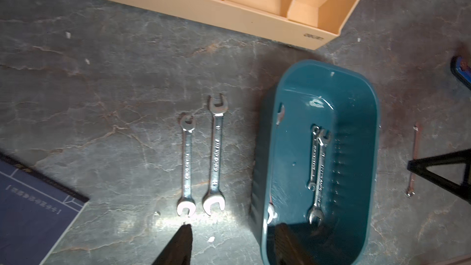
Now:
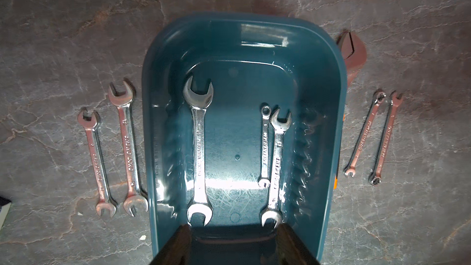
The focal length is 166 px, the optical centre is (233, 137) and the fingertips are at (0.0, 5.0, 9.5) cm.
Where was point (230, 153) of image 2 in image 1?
[289, 161]
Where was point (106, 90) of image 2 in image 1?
[206, 101]
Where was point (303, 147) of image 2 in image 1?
[341, 158]
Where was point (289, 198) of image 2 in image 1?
[330, 199]
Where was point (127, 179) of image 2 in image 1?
[209, 179]
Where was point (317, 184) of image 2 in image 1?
[360, 182]
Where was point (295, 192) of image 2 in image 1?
[335, 194]
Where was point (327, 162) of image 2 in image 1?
[368, 166]
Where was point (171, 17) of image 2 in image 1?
[259, 56]
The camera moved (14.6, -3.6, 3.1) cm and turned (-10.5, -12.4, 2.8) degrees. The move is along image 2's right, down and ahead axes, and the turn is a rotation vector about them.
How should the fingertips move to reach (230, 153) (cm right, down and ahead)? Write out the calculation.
Match in image 1: (289, 161)
Lens distortion: small
Without the rotation = (289, 161) rotated by (10.5, 12.4, -2.8) degrees = (333, 127)
Disparity in x = 333 - 230 = 103 px
Pixels from centre = 333 - 233 = 100 px
Depth = (focal length × move right - pixels from centre × move ahead) / disparity = (166 × 14.6 - 100 × 3.1) / 103 = (2423.6 - 310) / 103 = 2113.6 / 103 = 20.5 cm
Right of the camera ≈ -0.4 cm
Down from the camera ≈ 1.8 cm
Offset = (right, down, depth) - fingertips = (-0.4, 1.8, 20.5) - (0.0, 5.0, 9.5) = (-0.4, -3.2, 11.0) cm
Between the fingers? no
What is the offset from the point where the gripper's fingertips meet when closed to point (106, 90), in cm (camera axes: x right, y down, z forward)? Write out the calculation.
Match in image 1: (206, 101)
Lens distortion: small
Without the rotation = (206, 101) rotated by (10.5, 12.4, -2.8) degrees = (239, 69)
Disparity in x = 239 - 106 = 133 px
Pixels from centre = 239 - 233 = 6 px
Depth = (focal length × move right - pixels from centre × move ahead) / disparity = (166 × 14.6 - 6 × 3.1) / 133 = (2423.6 - 18.6) / 133 = 2405 / 133 = 18.1 cm
Right of the camera ≈ -13.9 cm
Down from the camera ≈ -4.8 cm
Offset = (right, down, depth) - fingertips = (-13.9, -4.8, 18.1) - (0.0, 5.0, 9.5) = (-13.9, -9.8, 8.6) cm
Between the fingers? no
